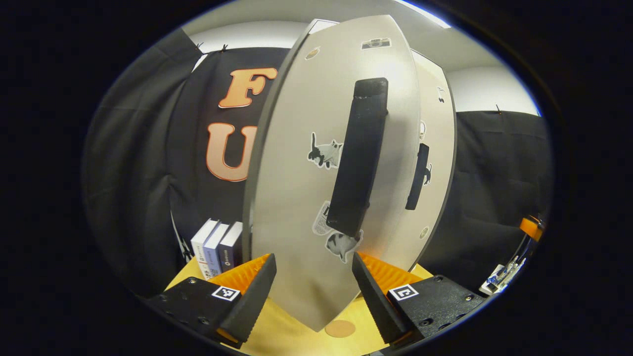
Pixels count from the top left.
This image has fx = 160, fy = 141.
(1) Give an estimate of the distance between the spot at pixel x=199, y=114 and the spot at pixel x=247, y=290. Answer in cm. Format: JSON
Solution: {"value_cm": 92.6}
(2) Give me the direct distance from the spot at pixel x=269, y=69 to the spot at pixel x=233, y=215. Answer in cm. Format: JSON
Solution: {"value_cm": 94.7}
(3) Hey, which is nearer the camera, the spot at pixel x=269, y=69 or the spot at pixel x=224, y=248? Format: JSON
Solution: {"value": "spot at pixel x=224, y=248"}
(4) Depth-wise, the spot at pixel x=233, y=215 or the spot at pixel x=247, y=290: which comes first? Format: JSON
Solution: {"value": "spot at pixel x=247, y=290"}
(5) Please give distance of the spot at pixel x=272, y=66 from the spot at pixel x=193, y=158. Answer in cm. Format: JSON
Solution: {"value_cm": 73.9}
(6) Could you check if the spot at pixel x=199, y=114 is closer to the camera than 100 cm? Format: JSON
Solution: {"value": true}
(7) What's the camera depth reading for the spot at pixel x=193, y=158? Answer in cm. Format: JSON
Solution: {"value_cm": 63.0}
